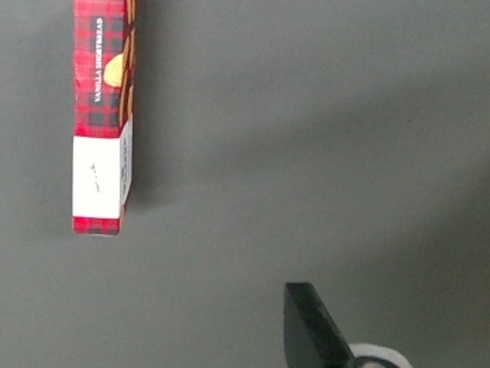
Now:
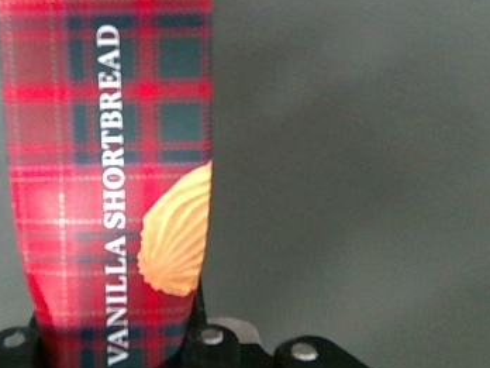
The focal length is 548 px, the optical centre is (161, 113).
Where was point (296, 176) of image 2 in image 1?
[188, 103]
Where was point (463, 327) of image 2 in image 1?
[268, 190]
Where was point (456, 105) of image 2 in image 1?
[267, 77]
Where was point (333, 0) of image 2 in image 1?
[210, 21]
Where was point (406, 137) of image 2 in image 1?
[242, 89]
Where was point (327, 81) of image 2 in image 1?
[206, 58]
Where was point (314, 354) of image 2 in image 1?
on the gripper
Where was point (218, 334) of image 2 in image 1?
on the gripper
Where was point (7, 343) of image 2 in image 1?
on the gripper
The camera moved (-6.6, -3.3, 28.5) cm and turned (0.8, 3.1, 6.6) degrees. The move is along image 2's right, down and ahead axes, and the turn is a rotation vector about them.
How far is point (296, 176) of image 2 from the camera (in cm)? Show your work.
Match in image 1: (188, 103)
Lens distortion: small
Without the rotation = (188, 103) rotated by (-0.8, -3.1, -6.6) degrees = (158, 109)
Disparity in x = 158 - 296 = -138 px
Pixels from centre = 158 - 161 = -3 px
Depth = (focal length × move right - pixels from centre × move ahead) / disparity = (548 × (-6.6) - (-3) × 28.5) / (-138) = (-3616.8 - (-85.5)) / (-138) = -3531.3 / (-138) = 25.6 cm
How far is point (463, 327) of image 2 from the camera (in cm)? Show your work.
Match in image 1: (268, 190)
Lens distortion: small
Without the rotation = (268, 190) rotated by (-0.8, -3.1, -6.6) degrees = (246, 186)
Disparity in x = 246 - 463 = -217 px
Pixels from centre = 246 - 161 = 85 px
Depth = (focal length × move right - pixels from centre × move ahead) / disparity = (548 × (-6.6) - 85 × 28.5) / (-217) = (-3616.8 - 2422.5) / (-217) = -6039.3 / (-217) = 27.8 cm
